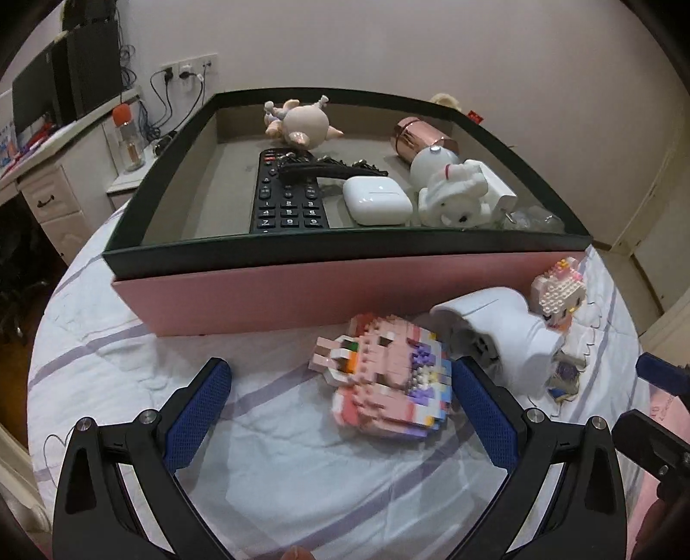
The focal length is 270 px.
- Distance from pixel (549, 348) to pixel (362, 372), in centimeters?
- A string stretched from pixel (362, 372) to pixel (549, 348) would measure 7.5 cm.
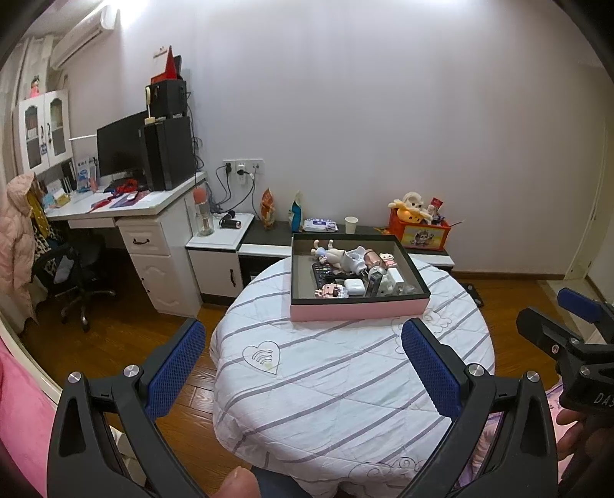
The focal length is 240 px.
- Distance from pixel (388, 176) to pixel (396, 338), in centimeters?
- A string stretched from pixel (396, 338) to pixel (388, 176) would measure 110.2 cm.
